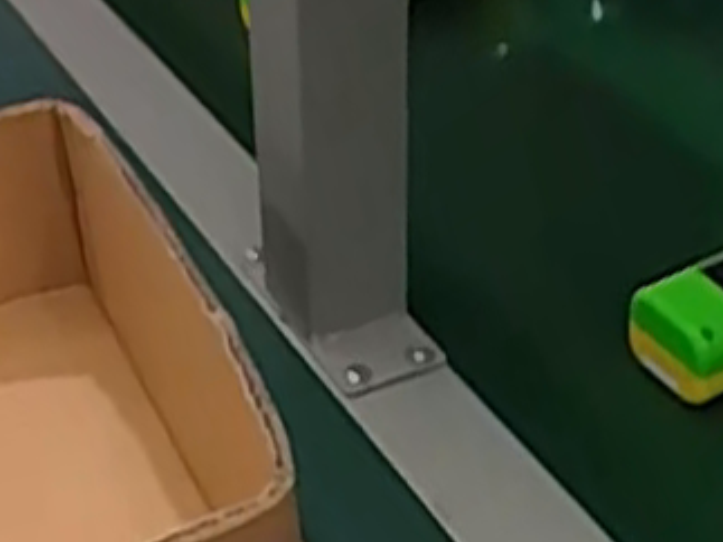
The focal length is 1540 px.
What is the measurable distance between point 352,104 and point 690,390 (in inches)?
5.94

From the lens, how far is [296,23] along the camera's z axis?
487mm

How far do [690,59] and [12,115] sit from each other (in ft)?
1.826

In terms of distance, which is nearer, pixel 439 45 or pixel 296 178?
pixel 296 178

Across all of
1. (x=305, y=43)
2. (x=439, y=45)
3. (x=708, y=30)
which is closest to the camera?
(x=305, y=43)

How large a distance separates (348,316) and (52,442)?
0.371 feet

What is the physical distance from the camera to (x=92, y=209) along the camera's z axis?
22.17 inches

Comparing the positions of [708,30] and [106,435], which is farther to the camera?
[708,30]

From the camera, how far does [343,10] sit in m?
0.500

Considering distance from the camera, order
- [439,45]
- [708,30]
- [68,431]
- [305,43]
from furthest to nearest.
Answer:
[708,30], [439,45], [68,431], [305,43]

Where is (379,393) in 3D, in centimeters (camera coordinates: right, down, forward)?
(0.6, 4.2, 53.0)

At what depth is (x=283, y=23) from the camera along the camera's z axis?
485 millimetres

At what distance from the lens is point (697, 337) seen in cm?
50.5

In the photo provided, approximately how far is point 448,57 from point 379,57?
0.343 m

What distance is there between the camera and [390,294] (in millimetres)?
545

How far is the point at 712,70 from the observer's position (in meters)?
0.996

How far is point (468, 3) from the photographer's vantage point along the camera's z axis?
82.5cm

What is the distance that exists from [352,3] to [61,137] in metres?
0.114

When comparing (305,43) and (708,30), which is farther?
(708,30)

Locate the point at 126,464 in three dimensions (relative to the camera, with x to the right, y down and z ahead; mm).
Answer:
(-87, 72, 578)

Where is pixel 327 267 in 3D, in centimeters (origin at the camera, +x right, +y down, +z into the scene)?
(-1.1, -0.1, 53.2)

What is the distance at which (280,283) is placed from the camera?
552 mm

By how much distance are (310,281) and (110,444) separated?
0.321 ft
